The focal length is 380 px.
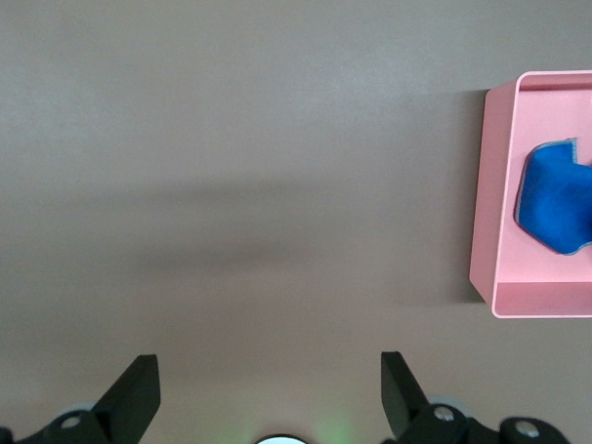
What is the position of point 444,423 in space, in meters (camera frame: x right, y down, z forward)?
(0.039, 0.054, 0.099)

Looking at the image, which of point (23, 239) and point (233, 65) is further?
point (23, 239)

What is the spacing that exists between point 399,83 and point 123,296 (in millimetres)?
558

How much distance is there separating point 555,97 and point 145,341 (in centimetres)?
76.3

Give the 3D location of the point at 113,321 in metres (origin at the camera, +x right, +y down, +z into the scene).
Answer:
(-0.316, 0.173, 0.652)

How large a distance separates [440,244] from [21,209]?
2.221ft

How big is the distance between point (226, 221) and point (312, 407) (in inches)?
14.73

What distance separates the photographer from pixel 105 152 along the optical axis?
0.581m

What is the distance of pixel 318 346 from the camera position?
0.652 metres

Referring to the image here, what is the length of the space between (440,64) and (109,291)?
63.3 centimetres

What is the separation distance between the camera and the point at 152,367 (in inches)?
5.81

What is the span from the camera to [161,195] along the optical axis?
595 mm

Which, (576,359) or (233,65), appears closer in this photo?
(233,65)

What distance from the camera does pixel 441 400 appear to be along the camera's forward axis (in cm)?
66.5

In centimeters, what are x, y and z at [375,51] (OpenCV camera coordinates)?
(11.4, -24.4, 53.7)

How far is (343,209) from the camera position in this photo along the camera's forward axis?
593 mm

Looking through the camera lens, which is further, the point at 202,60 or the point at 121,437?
the point at 202,60

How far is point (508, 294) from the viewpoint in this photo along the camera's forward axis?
0.585 metres

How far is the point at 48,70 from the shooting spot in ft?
1.817

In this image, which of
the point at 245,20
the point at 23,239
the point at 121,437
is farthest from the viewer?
the point at 23,239

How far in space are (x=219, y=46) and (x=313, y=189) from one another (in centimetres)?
24.9

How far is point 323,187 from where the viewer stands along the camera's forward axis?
0.586 metres

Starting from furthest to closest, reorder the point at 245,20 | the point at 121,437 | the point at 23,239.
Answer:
the point at 23,239 → the point at 245,20 → the point at 121,437
